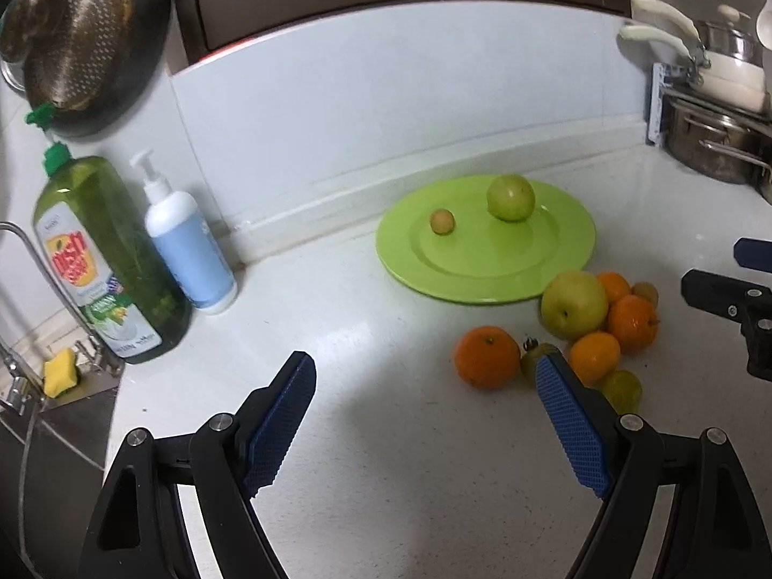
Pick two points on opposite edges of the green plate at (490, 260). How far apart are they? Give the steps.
True size ≈ 21.1 cm
Edges: (376, 239), (595, 239)
Size in pixels = 595 − 376 = 219 px
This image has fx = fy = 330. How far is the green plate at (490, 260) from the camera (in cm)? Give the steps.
Distance = focal length × true size ÷ size in pixels = 330 × 21.1 ÷ 219 = 31.8 cm
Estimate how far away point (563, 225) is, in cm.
30.8
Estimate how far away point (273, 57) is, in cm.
26.2
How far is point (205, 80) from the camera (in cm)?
24.3
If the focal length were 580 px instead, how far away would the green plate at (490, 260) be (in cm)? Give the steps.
Distance = focal length × true size ÷ size in pixels = 580 × 21.1 ÷ 219 = 55.9 cm
